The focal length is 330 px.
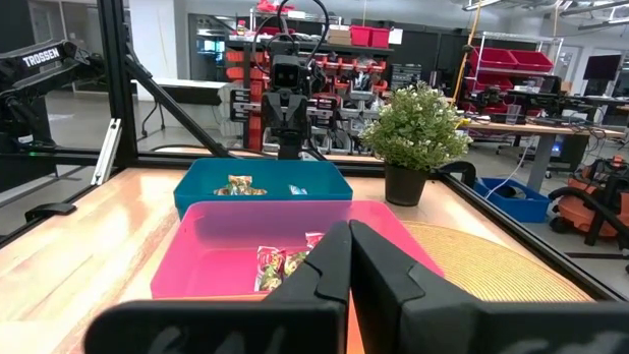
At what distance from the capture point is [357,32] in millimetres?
2142

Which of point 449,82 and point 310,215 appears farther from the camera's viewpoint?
point 449,82

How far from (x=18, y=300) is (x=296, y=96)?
1.408 ft

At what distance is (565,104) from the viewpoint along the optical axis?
3.03 meters

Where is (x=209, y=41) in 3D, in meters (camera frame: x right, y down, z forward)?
(-1.356, -1.746, 4.215)

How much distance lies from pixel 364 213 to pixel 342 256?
14.61 inches

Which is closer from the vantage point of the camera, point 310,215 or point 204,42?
point 310,215

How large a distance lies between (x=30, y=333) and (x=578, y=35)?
555.6 centimetres

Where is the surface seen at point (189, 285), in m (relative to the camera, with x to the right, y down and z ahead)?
(-0.138, 0.120, 0.364)

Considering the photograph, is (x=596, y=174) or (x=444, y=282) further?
(x=596, y=174)

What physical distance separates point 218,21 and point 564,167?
4309mm

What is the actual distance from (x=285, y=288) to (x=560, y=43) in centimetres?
532.6

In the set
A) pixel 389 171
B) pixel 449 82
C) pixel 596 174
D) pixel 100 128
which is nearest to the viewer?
pixel 389 171

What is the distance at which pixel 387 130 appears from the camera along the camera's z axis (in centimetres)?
55.3

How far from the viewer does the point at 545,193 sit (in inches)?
114.22

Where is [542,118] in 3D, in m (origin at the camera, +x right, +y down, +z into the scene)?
(2.016, -0.516, 2.878)

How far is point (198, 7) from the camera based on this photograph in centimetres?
414.0

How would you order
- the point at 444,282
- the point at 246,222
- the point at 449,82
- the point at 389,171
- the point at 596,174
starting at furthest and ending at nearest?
the point at 449,82, the point at 596,174, the point at 389,171, the point at 246,222, the point at 444,282

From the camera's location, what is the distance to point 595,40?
4.08m

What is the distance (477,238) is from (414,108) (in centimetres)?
23.2

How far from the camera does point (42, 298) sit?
1.080ft

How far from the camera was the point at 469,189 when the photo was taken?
2.278 ft

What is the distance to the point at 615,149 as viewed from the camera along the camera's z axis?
3.27 m
